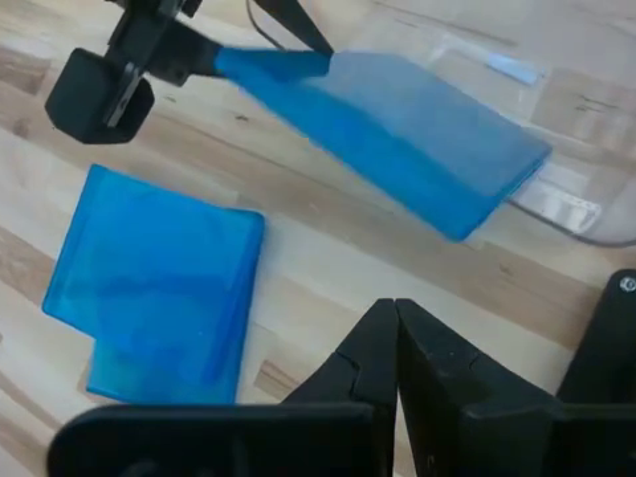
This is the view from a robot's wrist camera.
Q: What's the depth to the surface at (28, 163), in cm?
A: Approximately 45 cm.
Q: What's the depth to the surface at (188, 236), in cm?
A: Approximately 33 cm.
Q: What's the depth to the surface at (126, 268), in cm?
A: Approximately 35 cm.
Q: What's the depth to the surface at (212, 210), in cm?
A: Approximately 33 cm.
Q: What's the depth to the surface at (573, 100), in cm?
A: Approximately 28 cm.
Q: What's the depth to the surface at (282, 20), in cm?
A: Approximately 23 cm.
